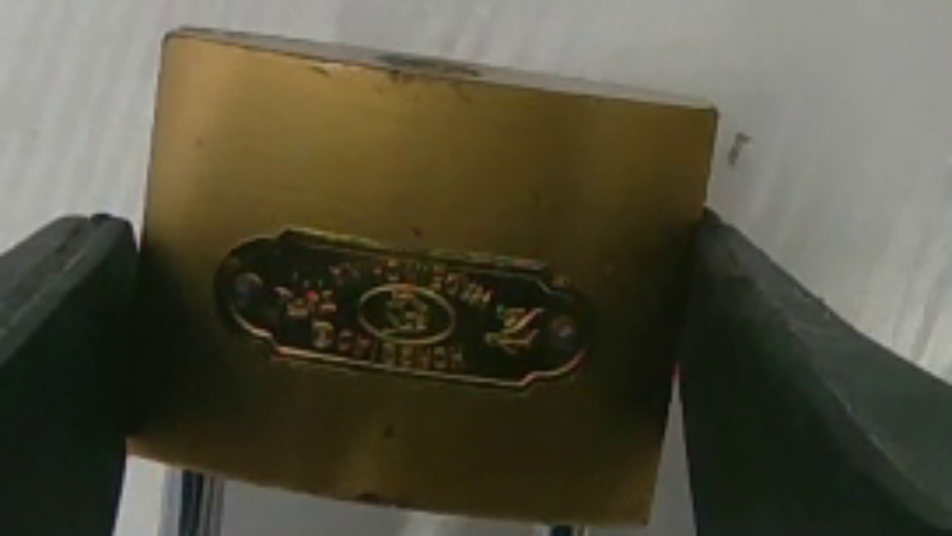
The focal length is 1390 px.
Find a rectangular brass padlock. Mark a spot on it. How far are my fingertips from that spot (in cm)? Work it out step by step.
Where the fingertips would meet: at (388, 243), depth ≈ 15.0 cm
Rectangular brass padlock: at (414, 264), depth ≈ 13.6 cm
Ahead = object depth − fingertip depth = 13.6 − 15.0 = -1.4 cm
Right of the fingertips ≈ 0.3 cm
Down from the fingertips ≈ 0.1 cm
Total distance = √(ahead² + right² + down²) = √((-1.4)² + 0.3² + 0.1²) = 1.4 cm
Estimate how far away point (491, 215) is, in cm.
13.5
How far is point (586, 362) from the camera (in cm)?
13.7
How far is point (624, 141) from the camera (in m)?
0.135
